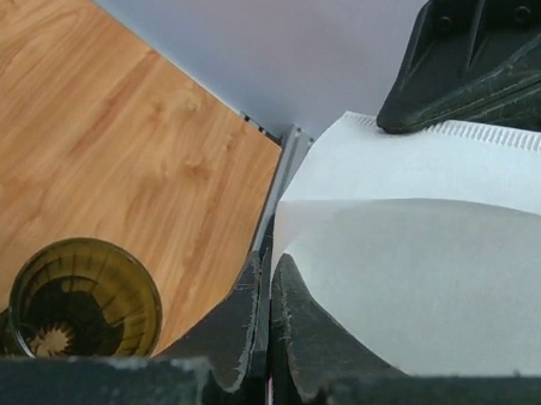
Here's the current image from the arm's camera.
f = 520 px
[request] From the tips of the fingers, how far is it to the paper at pixel (490, 255)? A rough figure will do.
[reply] ~64 millimeters
[request] My fingers vs the dark brown dripper at pixel (83, 297): how far apart, left to right? A rough figure will do.
[reply] Left by 149 millimeters
[request] How far away does the dark brown dripper at pixel (83, 297) sit from the point where this was shot? A rough figure will do.
[reply] ~407 millimeters
